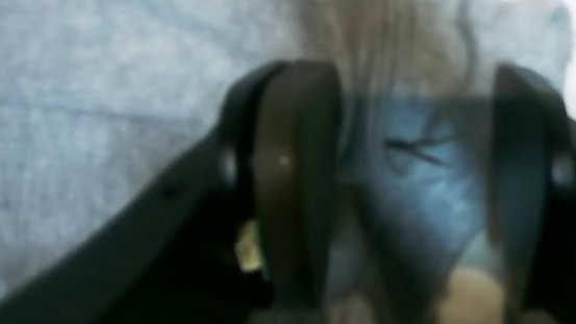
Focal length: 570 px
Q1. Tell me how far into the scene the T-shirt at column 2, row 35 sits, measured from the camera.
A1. 0.132 meters.

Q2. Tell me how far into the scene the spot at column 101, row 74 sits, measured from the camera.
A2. 0.128 meters.

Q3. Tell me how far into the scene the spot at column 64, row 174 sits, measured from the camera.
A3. 0.139 meters.

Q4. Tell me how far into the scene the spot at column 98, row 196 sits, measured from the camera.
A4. 0.138 meters.

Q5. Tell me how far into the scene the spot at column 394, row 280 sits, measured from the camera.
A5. 0.119 meters.

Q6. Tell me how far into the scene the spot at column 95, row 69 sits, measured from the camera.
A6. 0.128 meters.

